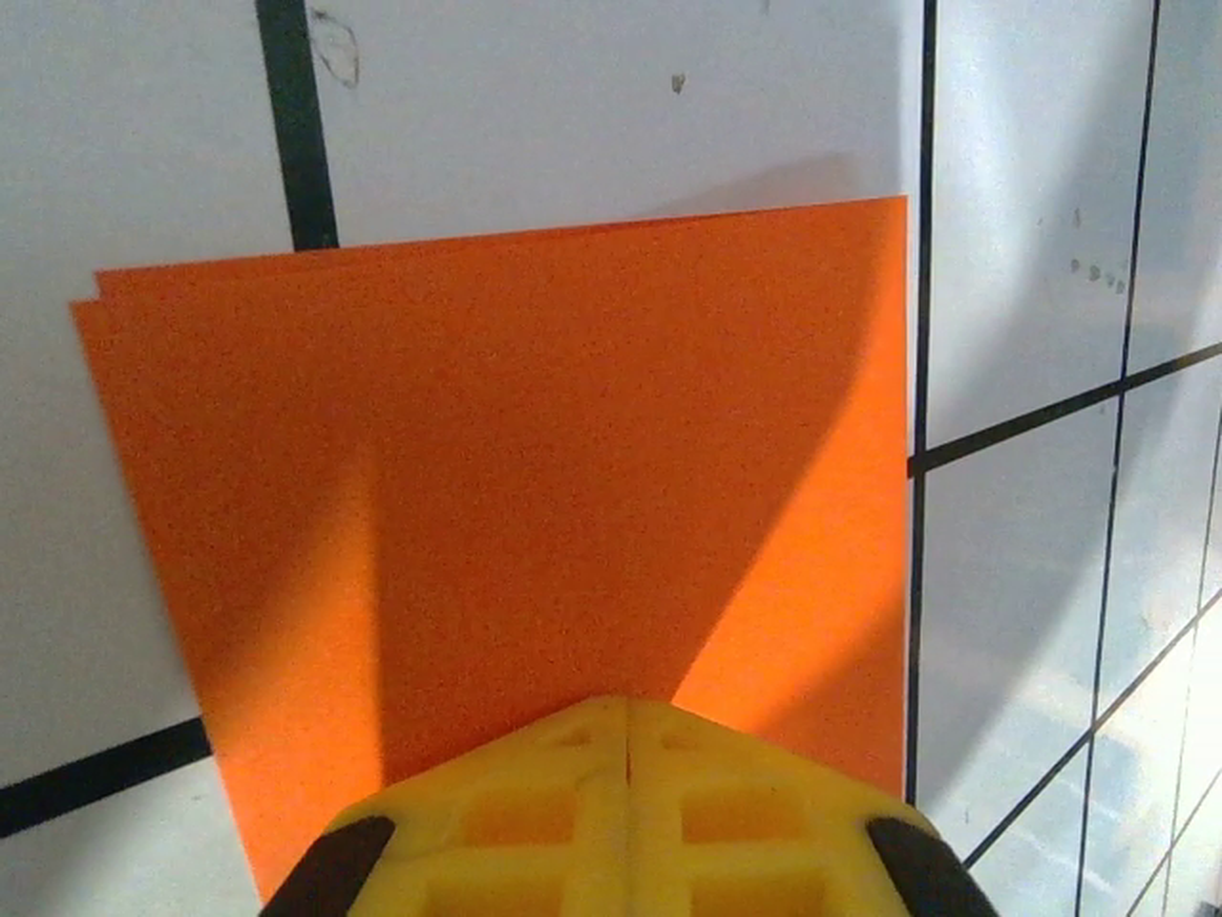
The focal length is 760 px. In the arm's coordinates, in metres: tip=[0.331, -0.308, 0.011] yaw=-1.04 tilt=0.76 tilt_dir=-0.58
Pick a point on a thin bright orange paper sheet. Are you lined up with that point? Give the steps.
Thin bright orange paper sheet: at (464, 488)
Spot straight below the gripper: (613, 734)
Gap right in the image ≈ -0.021 m
Gap up in the image ≈ 0.034 m
Image right, in the arm's axes = (cos(yaw), sin(yaw)) = (cos(-1.04), sin(-1.04)) = (0.506, -0.862)
Image up, in the arm's axes = (-sin(yaw), cos(yaw)) = (0.862, 0.506)
Move = gap right × image right + gap up × image up = -0.021 × (0.506, -0.862) + 0.034 × (0.862, 0.506) = (0.019, 0.035) m
Goal = tip + move = (0.331, -0.308) + (0.019, 0.035) = (0.350, -0.273) m
Length of the move = √(0.019² + 0.035²) = 0.040 m
Lined up (within 0.02 m)? 0.040 ≥ 0.02, so no
